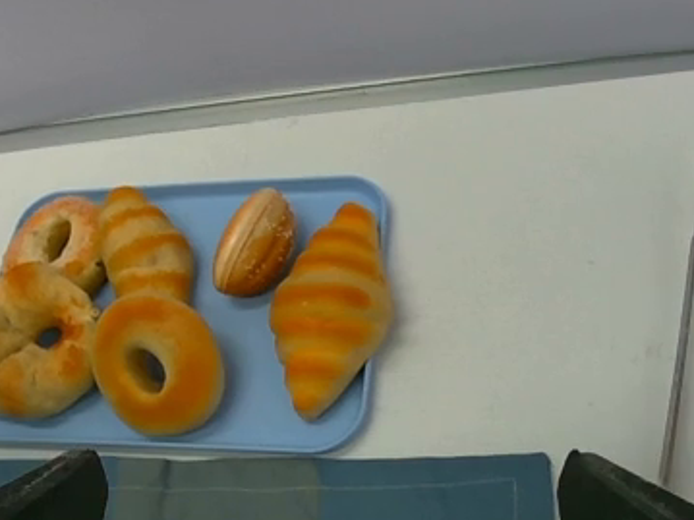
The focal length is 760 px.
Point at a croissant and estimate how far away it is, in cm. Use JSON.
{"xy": [145, 252], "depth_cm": 53.6}
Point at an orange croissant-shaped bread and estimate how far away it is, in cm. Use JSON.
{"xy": [329, 319], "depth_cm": 47.0}
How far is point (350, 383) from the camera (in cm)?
49.8
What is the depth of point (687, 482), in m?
0.42
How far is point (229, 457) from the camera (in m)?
0.50
